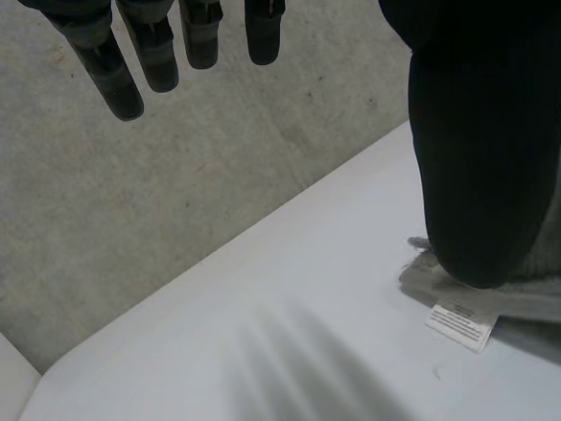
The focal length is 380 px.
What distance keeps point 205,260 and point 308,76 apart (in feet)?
1.306

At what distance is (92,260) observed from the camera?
2.103 feet

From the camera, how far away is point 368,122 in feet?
2.537

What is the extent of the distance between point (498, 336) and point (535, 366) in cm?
2.9

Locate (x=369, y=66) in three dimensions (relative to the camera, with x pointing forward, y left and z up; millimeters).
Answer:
(759, -180, 292)

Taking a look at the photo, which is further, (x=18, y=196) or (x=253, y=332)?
(x=18, y=196)

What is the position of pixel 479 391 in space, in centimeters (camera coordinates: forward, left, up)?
(19.9, -10.6, -9.7)

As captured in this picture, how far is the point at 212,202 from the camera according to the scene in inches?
27.28

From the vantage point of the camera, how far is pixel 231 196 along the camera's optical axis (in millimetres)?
703

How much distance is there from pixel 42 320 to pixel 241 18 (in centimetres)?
62.5

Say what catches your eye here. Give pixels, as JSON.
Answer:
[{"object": "white label", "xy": [462, 319]}]

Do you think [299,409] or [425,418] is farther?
[299,409]

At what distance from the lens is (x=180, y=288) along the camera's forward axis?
61.6 centimetres

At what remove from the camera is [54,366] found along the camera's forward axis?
2.014 feet

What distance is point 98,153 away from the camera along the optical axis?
24.55 inches

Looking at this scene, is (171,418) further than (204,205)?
No

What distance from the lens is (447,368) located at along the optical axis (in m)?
0.222

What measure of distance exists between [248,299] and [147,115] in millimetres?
382
